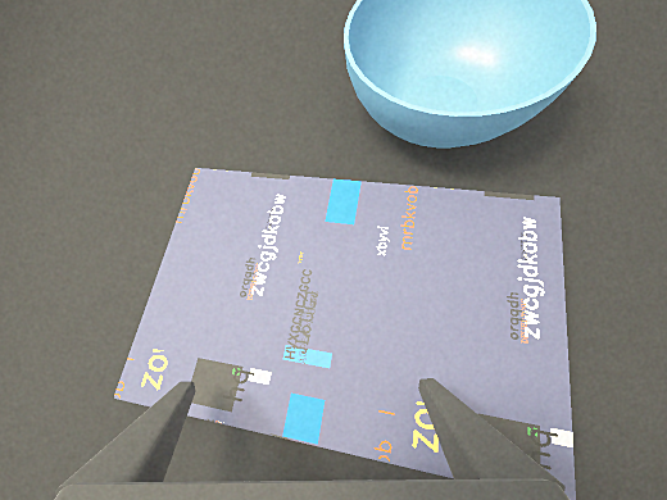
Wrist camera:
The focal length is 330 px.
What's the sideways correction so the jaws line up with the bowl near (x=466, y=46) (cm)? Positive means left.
-12.2
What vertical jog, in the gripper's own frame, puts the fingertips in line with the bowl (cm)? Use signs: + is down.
-17.1
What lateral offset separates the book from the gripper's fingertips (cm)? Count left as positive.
-3.1
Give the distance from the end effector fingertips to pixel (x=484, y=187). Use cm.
18.0
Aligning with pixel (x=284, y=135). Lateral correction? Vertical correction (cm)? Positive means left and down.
1.7, -11.0
